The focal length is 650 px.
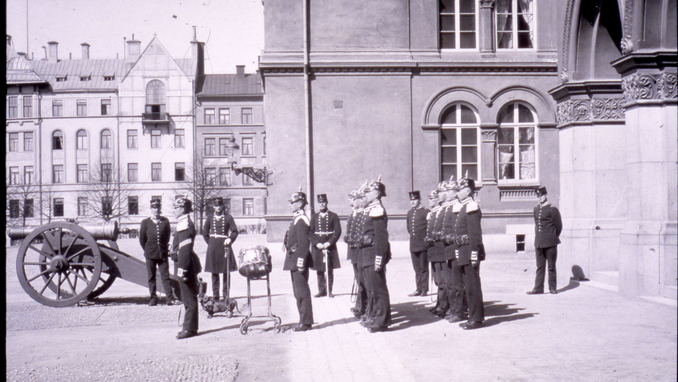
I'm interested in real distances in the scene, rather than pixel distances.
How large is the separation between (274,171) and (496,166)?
7077 mm

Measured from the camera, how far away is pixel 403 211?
20.0 metres

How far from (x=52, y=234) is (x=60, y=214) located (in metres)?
47.7

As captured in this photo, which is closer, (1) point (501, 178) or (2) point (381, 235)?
(2) point (381, 235)

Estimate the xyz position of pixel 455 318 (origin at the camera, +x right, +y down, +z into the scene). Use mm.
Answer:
(1645, 1810, 9156)

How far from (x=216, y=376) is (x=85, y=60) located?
63665mm

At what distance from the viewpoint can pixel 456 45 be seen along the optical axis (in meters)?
20.7

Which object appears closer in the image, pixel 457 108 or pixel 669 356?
pixel 669 356

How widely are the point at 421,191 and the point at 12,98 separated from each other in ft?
152

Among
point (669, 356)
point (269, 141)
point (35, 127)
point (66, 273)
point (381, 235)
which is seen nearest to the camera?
point (669, 356)

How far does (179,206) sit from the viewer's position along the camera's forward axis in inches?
341

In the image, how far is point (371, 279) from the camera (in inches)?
339

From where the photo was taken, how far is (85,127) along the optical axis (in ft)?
188

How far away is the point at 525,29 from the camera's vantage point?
20.9 metres

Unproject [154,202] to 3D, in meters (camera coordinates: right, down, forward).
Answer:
(-3.38, 0.22, 11.86)

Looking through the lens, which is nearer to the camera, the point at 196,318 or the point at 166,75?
the point at 196,318

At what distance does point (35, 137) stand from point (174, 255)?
5049cm

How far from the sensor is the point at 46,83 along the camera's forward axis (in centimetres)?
5475

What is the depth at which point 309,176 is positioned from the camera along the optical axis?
1969 cm

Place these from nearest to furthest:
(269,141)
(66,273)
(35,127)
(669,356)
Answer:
(669,356) < (66,273) < (269,141) < (35,127)

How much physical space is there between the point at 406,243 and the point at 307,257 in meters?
11.5

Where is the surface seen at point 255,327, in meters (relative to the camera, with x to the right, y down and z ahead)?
(-1.17, 1.92, 9.11)

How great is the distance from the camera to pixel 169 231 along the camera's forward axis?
1196 centimetres
